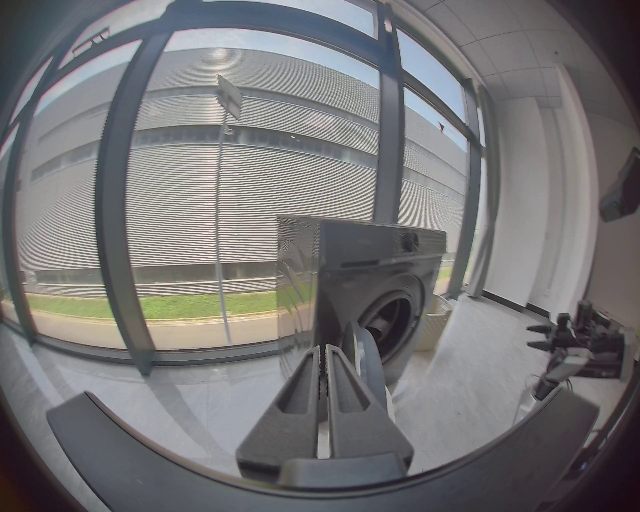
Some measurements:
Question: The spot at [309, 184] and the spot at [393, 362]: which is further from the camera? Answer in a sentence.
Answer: It would be the spot at [309, 184].

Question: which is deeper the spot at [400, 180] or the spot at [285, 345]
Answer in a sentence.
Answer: I'd go with the spot at [400, 180].

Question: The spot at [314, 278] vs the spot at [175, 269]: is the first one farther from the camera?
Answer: no

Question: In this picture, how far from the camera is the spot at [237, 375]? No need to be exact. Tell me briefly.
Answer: Roughly 80 cm.

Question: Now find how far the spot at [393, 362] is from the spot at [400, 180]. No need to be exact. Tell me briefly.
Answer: Roughly 101 cm in a straight line.

